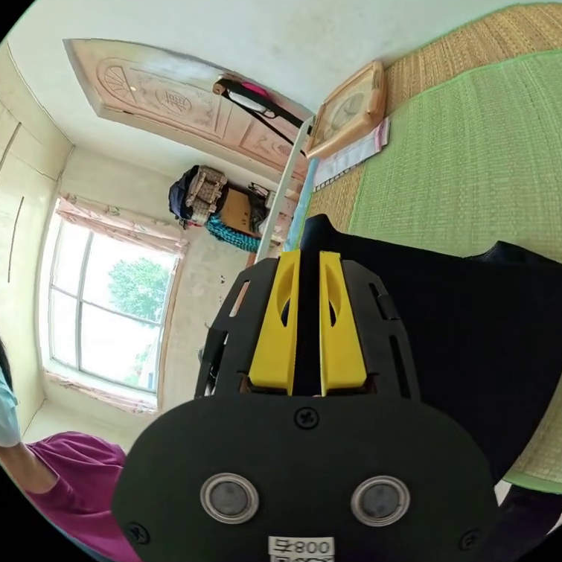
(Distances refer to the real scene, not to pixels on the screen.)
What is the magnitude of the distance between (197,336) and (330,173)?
3535 millimetres

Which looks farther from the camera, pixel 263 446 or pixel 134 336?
pixel 134 336

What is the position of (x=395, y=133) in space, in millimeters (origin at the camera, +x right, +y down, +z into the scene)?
(361, -473, 503)

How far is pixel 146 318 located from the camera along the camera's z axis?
338.2 centimetres

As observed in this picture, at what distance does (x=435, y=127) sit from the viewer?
36.6cm

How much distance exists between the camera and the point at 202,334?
11.603 ft

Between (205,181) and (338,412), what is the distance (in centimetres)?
270.0

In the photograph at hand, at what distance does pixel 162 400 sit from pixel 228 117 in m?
4.601

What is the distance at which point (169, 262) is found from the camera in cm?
333.1

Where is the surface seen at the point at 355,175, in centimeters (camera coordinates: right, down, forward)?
(26.4, -38.1, 66.4)

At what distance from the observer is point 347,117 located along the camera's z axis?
65.1 centimetres

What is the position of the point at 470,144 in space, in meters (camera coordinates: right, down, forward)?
(0.424, -0.305, 0.280)

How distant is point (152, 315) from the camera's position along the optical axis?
340.2 cm

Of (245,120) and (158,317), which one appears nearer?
(245,120)

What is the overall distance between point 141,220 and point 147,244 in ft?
1.272

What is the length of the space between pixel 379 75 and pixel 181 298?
372.4cm

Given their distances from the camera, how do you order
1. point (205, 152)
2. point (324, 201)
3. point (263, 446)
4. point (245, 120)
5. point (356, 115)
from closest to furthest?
point (263, 446) → point (356, 115) → point (324, 201) → point (245, 120) → point (205, 152)

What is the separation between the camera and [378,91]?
519 millimetres

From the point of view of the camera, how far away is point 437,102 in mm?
351

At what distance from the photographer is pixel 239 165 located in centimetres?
212.2

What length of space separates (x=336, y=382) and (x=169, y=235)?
3.549 metres

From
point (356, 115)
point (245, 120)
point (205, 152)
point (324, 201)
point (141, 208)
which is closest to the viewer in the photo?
point (356, 115)

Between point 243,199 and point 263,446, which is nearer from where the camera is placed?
point 263,446
